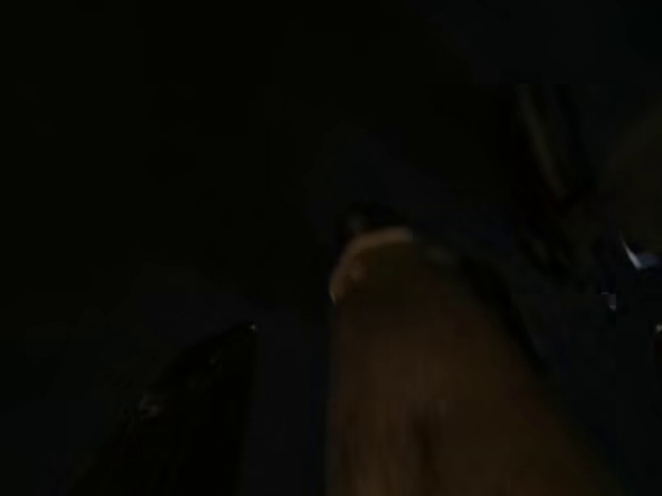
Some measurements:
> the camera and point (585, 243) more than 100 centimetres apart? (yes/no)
no
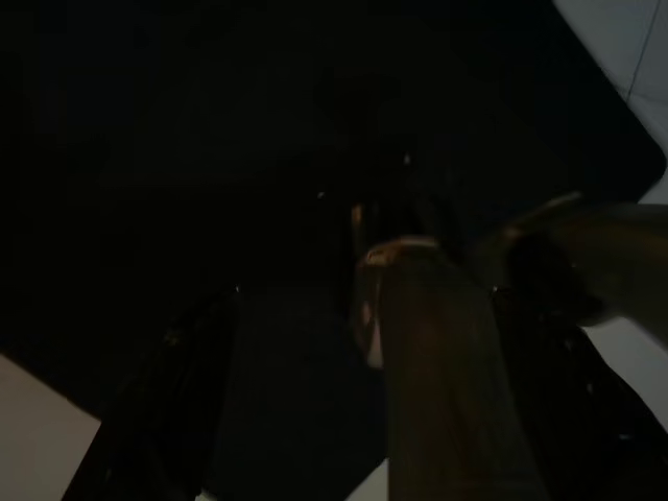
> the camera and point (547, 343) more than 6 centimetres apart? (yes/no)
yes
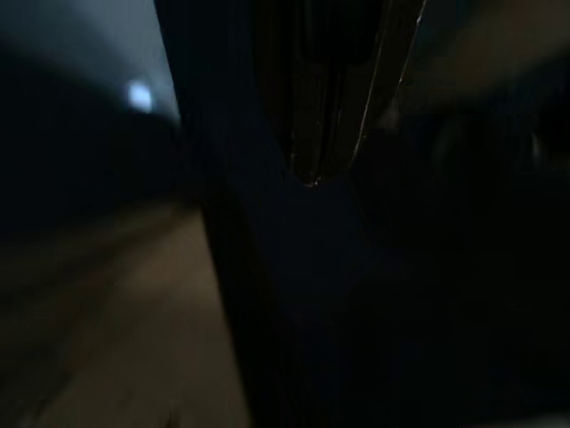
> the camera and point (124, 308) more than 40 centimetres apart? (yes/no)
yes
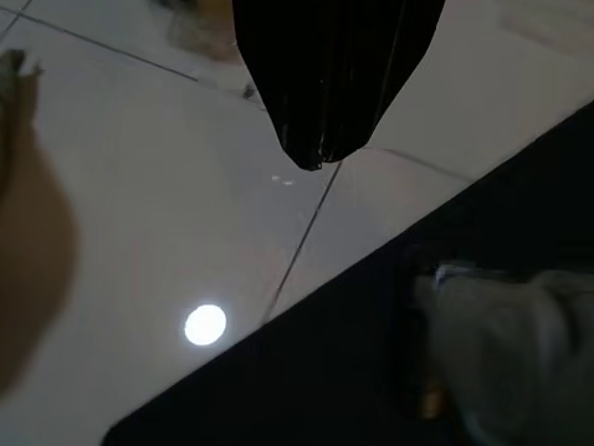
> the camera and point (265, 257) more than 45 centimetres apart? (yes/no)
yes
